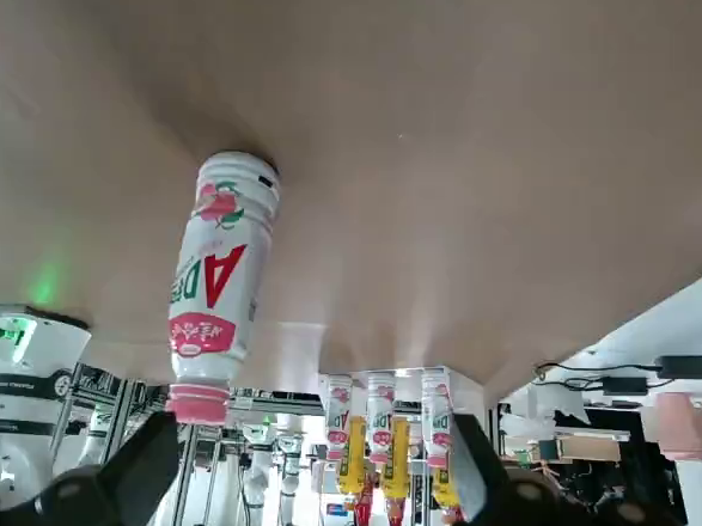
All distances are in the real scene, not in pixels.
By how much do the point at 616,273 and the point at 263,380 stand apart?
1.01 metres

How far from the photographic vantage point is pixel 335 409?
3.630 feet

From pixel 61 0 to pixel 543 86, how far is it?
28.2 cm

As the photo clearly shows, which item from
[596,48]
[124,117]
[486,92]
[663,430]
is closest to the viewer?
[596,48]

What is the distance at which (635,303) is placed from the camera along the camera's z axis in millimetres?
596

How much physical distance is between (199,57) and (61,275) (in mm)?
500

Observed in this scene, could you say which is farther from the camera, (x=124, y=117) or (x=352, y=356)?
(x=352, y=356)

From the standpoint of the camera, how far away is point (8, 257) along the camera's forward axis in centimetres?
59.5

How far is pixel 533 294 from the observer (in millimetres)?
592

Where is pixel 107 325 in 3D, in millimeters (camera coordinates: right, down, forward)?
(-467, 120, 872)

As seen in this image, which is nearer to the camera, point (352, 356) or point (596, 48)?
point (596, 48)

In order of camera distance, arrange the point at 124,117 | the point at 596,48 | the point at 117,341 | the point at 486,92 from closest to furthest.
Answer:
1. the point at 596,48
2. the point at 486,92
3. the point at 124,117
4. the point at 117,341

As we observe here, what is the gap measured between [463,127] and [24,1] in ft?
0.89

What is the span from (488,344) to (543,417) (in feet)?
1.44

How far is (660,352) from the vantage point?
2.623 ft

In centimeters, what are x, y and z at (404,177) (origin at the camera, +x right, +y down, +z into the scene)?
(4.4, -7.0, 38.1)

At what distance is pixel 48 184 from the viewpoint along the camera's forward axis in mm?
425

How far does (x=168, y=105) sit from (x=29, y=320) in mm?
698

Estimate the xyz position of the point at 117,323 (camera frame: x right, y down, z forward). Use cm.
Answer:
(-43.8, 11.4, 85.7)

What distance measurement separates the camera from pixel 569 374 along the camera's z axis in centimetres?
97.8

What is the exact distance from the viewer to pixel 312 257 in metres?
0.53

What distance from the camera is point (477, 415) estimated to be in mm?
1078

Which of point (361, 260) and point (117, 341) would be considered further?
point (117, 341)
